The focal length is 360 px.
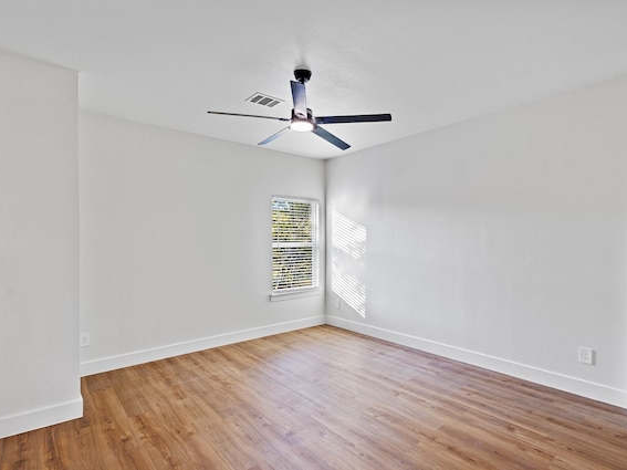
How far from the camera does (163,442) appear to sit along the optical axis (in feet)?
7.88

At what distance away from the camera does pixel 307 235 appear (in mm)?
5520

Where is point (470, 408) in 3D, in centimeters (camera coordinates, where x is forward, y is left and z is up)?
(276, -122, -135)

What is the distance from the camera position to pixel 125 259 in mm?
3886

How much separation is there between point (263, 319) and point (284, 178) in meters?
1.97

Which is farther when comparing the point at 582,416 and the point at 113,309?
the point at 113,309

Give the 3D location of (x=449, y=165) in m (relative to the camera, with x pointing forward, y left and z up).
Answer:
(3.95, -1.51, 0.77)

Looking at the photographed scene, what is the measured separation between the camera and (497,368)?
349 cm

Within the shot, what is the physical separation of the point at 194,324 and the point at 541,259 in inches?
148

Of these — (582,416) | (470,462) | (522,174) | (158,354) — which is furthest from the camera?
(158,354)

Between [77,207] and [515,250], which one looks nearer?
[77,207]

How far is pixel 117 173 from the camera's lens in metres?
3.83

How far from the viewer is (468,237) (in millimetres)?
3762

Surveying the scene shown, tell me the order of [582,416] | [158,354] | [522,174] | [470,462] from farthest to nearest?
[158,354] → [522,174] → [582,416] → [470,462]

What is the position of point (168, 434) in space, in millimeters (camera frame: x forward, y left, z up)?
(2509, 983, -1356)

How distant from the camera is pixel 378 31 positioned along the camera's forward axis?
2.21 m

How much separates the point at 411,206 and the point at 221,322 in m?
2.75

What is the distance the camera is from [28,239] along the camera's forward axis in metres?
2.65

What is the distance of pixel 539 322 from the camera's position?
3193 mm

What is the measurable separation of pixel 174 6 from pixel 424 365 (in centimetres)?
366

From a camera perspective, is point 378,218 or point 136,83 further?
point 378,218

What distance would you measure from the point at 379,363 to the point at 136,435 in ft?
7.56

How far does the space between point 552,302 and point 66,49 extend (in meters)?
4.24
